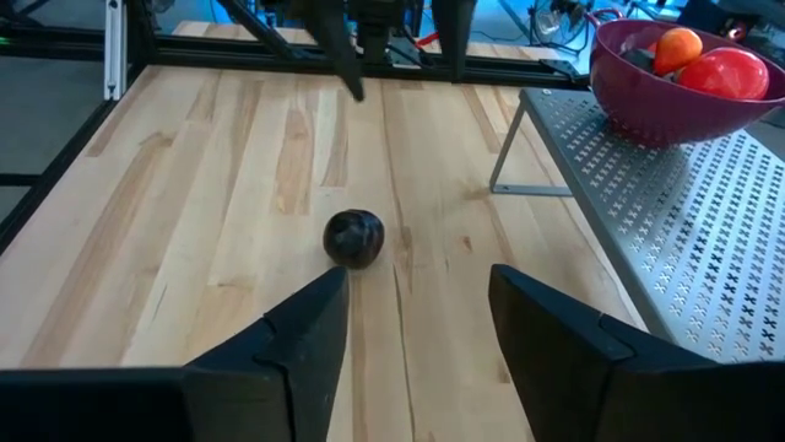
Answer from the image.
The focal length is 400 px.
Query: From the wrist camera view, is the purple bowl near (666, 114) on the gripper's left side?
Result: No
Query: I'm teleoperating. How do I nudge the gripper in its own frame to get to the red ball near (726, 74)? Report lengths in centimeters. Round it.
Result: In the gripper's frame, the offset from the fingertips to the red ball near (726, 74) is 24cm right, 5cm up and 21cm forward.
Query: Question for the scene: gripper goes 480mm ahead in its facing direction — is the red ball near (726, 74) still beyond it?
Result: No
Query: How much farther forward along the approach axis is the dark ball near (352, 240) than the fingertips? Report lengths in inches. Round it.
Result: 9in from the fingertips.
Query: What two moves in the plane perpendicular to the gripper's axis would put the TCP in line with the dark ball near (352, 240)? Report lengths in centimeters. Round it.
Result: The in-plane displacement from the gripper axis to the dark ball near (352, 240) amounts to 4cm left and 9cm down.
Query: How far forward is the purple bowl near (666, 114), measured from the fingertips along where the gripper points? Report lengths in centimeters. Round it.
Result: Around 22cm forward.
